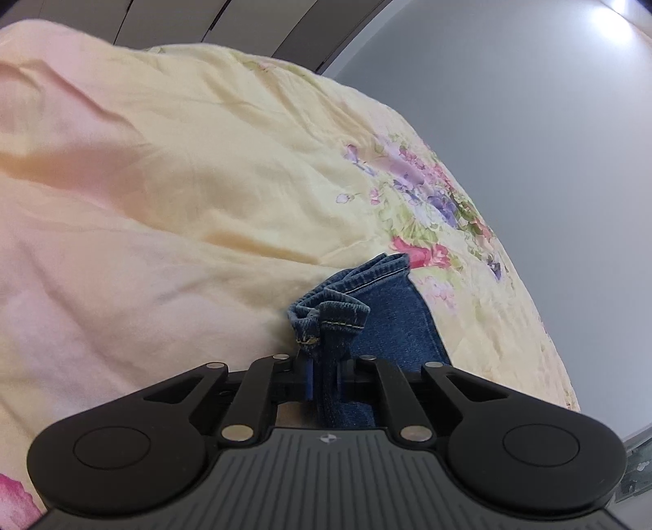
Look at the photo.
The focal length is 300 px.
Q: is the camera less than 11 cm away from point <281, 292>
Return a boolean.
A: False
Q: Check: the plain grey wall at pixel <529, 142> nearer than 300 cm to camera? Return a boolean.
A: True
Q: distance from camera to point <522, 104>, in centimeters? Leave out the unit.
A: 145.3
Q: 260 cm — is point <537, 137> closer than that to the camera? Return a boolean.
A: True
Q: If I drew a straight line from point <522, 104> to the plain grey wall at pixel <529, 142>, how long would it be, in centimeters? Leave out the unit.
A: 27.9
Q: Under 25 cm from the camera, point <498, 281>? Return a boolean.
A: False
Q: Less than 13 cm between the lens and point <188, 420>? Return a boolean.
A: True
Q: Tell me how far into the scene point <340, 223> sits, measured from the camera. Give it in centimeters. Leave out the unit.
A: 28.4
